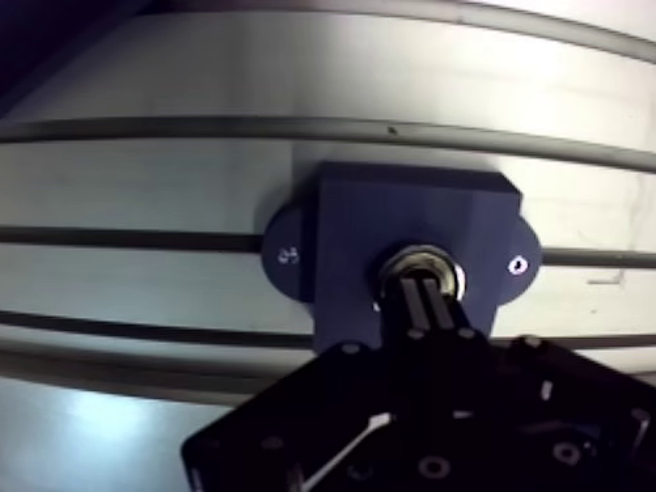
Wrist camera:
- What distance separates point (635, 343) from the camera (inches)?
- 9.5 in
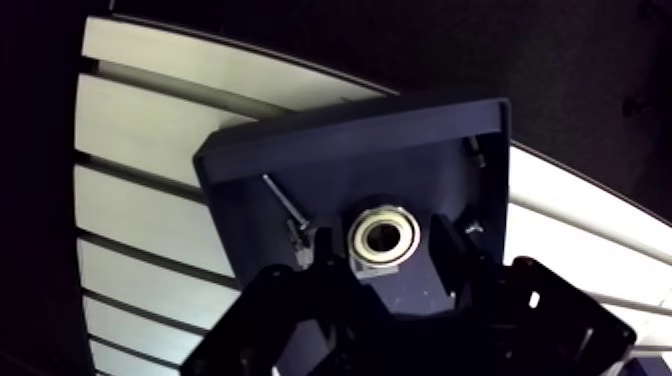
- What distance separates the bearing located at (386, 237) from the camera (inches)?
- 7.1 in
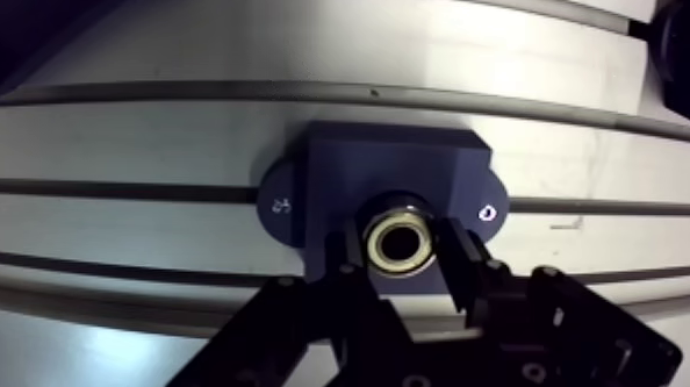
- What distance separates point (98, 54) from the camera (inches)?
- 6.7 in
